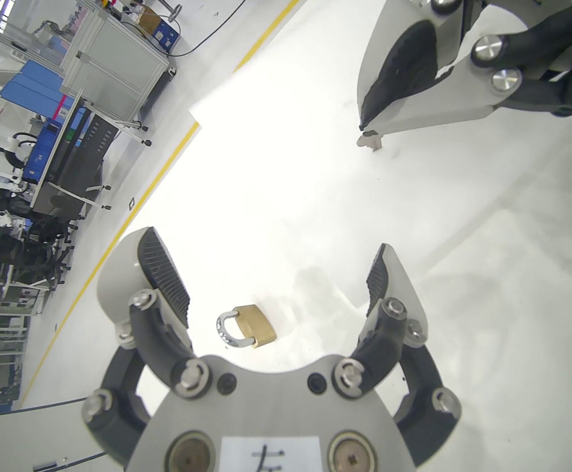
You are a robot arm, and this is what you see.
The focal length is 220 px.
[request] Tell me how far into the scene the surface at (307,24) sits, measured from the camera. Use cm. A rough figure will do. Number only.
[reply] 28
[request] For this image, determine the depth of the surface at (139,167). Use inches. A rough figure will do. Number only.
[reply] 93
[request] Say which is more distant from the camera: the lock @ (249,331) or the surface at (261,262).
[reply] surface at (261,262)
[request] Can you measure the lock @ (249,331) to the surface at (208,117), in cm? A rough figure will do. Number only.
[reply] 35
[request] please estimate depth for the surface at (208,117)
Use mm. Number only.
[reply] 366
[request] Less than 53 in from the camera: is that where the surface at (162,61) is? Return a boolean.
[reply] false
